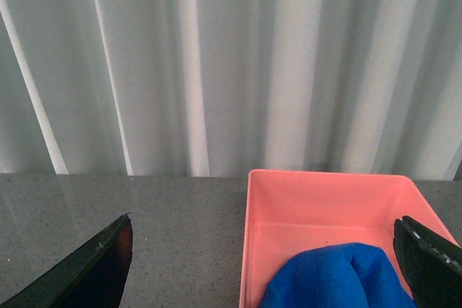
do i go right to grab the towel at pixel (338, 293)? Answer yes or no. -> Yes
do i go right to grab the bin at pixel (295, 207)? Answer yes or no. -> Yes
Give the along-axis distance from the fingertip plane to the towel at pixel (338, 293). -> Approximately 13.2 cm
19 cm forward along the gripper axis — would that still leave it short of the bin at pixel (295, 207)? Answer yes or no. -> Yes
